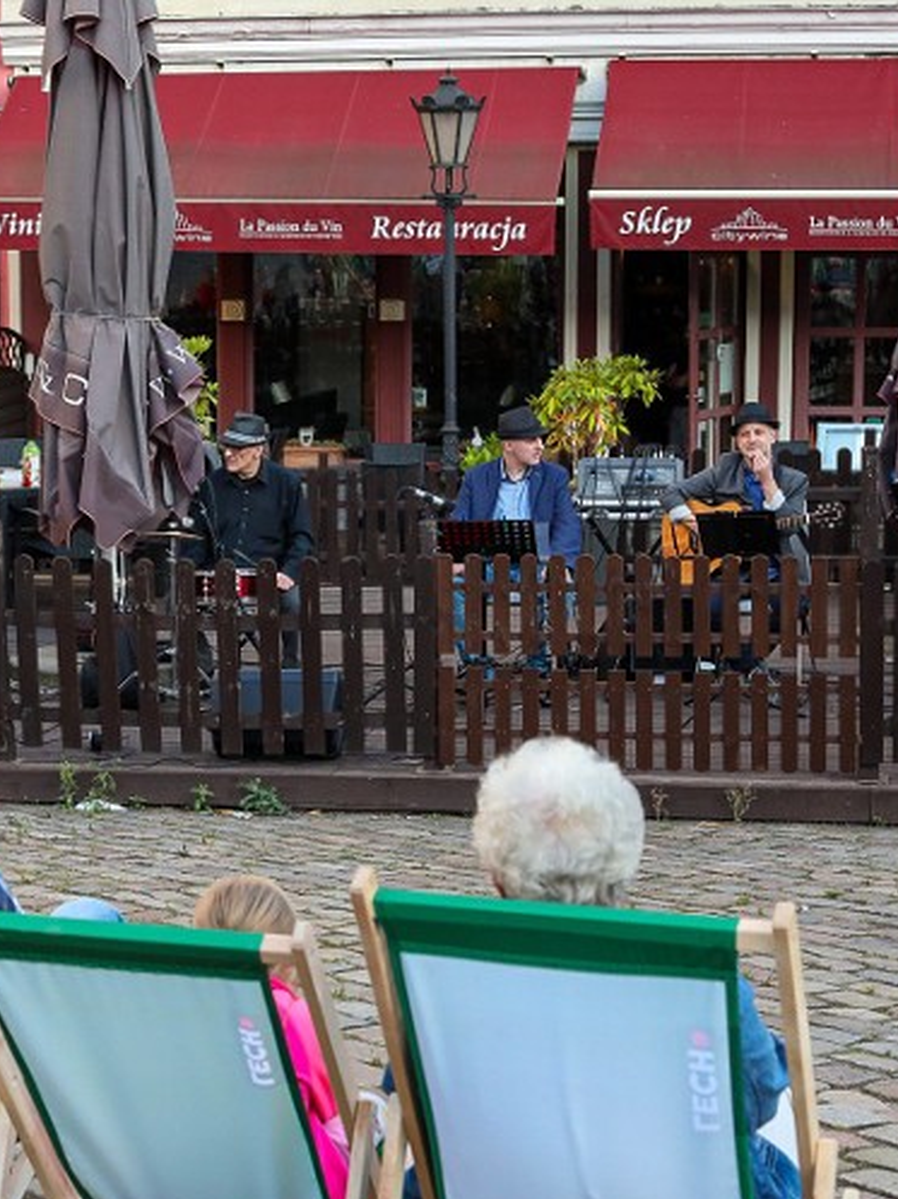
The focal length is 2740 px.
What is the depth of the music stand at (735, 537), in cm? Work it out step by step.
Opposite edges: (698, 535), (786, 535)
True span ≈ 38.5 cm
Apparent span = 786 - 698 = 88 px
Distance from the camera = focal length × true span / apparent span = 2740 × 38.5 / 88 = 1198.8 cm
